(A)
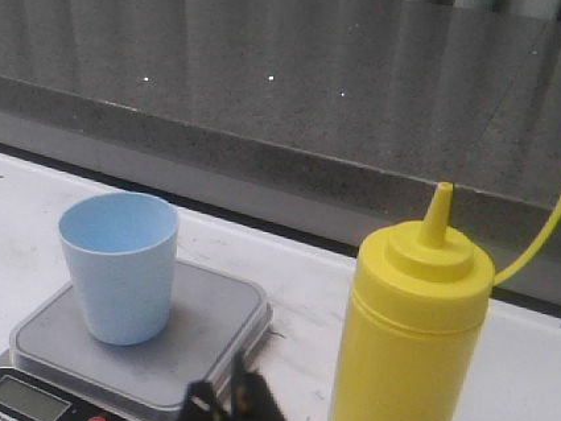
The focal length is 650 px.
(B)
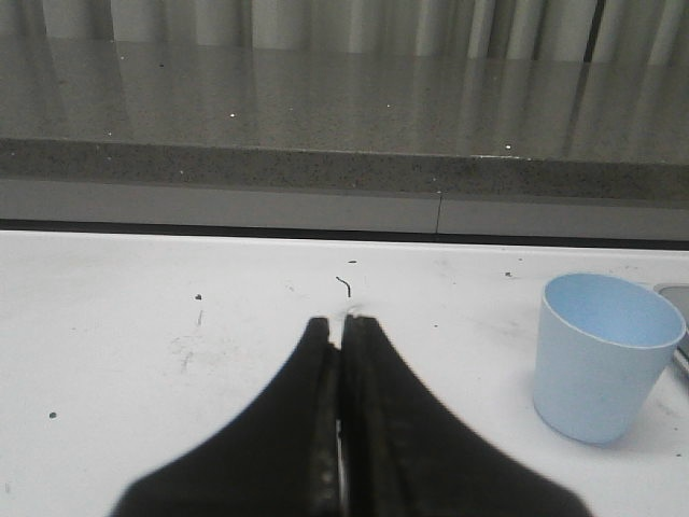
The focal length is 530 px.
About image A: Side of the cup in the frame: left.
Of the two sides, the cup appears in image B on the right.
